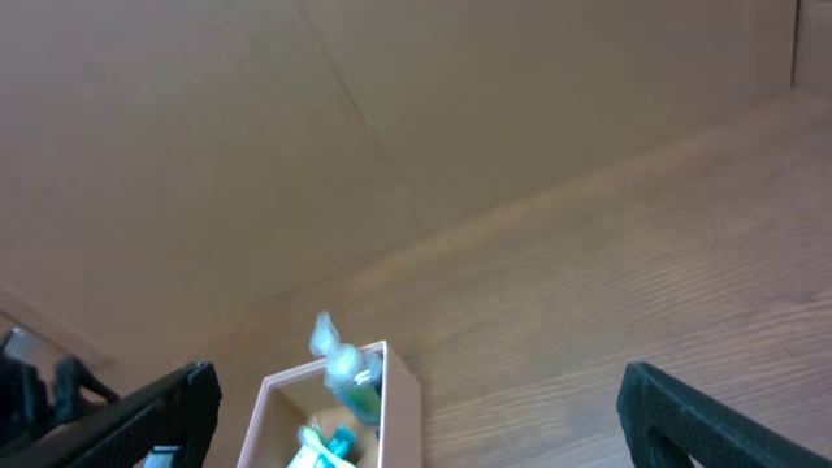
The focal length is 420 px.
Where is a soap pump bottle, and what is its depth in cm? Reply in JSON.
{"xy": [354, 365], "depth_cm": 49.5}
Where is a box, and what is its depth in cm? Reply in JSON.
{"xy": [293, 397], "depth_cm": 58.9}
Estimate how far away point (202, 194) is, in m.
0.757
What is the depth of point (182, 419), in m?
0.082
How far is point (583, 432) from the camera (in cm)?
44.5
